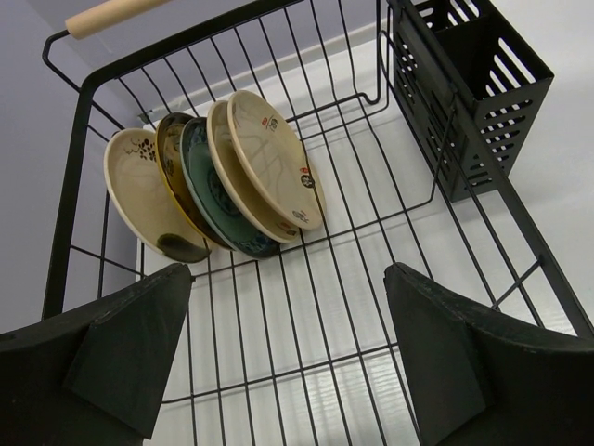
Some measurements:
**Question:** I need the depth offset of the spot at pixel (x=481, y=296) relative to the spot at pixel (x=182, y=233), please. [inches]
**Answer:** -2.5 in

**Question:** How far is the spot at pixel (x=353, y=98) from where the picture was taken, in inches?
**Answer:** 17.2 in

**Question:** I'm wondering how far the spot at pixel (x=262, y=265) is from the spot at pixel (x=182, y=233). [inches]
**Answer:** 3.6 in

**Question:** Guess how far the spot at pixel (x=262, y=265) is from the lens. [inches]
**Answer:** 15.3 in

